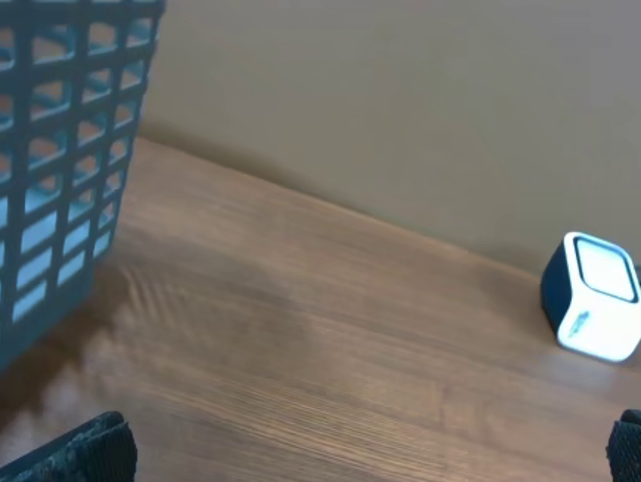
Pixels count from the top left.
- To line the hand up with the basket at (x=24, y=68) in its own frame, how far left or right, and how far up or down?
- 125 millimeters to the left, 61 millimeters up
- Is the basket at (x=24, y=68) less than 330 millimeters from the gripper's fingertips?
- yes
